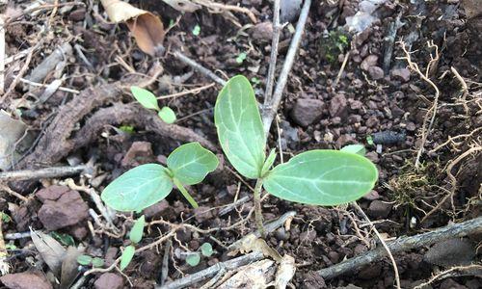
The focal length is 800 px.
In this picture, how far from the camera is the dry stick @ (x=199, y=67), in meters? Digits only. 0.380
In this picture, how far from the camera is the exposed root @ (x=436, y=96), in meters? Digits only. 0.339
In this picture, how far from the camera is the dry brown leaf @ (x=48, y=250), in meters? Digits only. 0.341
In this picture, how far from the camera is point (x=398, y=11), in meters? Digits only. 0.375
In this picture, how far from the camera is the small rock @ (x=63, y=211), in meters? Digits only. 0.346
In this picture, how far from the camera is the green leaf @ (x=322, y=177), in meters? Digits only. 0.285
